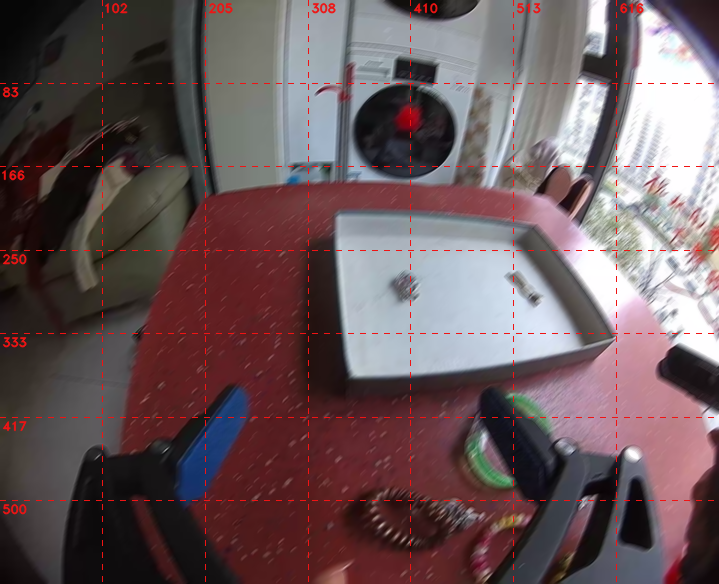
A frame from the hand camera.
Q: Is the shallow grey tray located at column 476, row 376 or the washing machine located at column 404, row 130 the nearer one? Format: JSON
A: {"answer": "shallow grey tray"}
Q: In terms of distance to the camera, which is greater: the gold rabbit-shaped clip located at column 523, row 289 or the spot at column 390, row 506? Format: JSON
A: {"answer": "gold rabbit-shaped clip located at column 523, row 289"}
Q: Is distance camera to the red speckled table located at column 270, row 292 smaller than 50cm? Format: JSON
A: {"answer": true}
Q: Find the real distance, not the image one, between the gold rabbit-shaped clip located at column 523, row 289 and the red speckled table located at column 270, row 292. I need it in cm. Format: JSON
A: {"answer_cm": 28.3}
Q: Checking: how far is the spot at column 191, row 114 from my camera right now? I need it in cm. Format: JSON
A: {"answer_cm": 65.5}
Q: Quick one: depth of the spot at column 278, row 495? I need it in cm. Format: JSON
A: {"answer_cm": 14.4}
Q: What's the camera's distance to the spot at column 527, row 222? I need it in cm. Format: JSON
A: {"answer_cm": 42.1}
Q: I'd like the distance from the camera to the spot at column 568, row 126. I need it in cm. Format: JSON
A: {"answer_cm": 82.3}
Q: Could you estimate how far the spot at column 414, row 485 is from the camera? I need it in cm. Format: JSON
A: {"answer_cm": 15.5}
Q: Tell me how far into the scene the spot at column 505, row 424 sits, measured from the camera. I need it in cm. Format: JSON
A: {"answer_cm": 8.1}
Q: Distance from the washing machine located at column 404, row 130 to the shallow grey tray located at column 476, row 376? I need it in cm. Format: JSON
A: {"answer_cm": 123.8}
